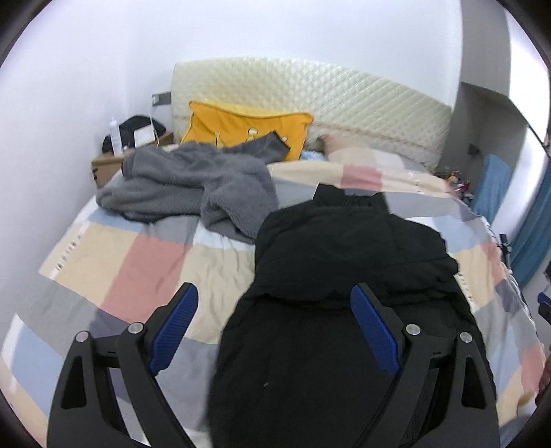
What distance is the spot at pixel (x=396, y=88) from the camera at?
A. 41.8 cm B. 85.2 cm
B. 85.2 cm
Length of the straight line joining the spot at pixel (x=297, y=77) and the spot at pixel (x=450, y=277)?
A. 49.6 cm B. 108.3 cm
B. 108.3 cm
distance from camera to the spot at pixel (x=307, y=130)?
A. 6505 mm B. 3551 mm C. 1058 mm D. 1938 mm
C. 1058 mm
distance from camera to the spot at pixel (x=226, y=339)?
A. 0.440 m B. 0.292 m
B. 0.292 m
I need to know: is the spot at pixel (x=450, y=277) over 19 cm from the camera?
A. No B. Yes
B. Yes
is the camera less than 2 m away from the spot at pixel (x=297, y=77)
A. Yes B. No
A. Yes
